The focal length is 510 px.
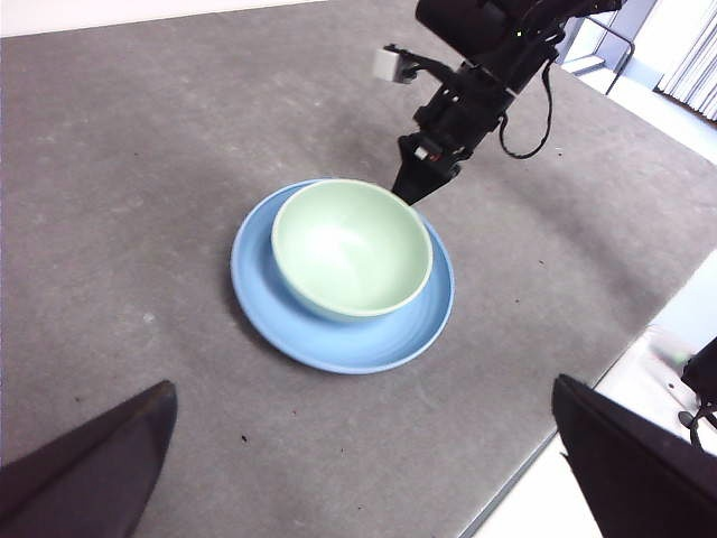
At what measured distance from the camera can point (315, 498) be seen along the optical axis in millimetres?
366

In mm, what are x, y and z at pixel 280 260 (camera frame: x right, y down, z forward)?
(-74, -8, 433)

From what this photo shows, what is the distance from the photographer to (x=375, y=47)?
87.0cm

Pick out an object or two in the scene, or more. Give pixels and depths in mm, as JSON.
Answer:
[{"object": "small white tag-like block", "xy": [389, 65], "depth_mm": 479}, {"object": "worktop", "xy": [134, 167], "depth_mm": 550}]

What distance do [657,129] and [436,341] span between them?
69.7 cm

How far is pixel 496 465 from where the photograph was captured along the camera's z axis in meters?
0.414

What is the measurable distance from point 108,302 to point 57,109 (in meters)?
0.291

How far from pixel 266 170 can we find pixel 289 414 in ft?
1.000

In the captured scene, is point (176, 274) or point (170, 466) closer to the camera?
point (170, 466)

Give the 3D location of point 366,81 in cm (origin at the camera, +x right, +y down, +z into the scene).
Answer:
(0.0, -29.2, 78.9)

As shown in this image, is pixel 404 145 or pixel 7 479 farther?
pixel 404 145

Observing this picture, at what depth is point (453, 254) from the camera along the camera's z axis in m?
0.569

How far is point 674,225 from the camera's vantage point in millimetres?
712

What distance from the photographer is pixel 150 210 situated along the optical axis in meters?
0.513

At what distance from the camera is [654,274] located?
629 mm

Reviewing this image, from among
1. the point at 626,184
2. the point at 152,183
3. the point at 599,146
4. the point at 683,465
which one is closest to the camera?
the point at 683,465

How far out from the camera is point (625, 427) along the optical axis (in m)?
0.093

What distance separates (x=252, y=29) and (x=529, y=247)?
1.826 feet
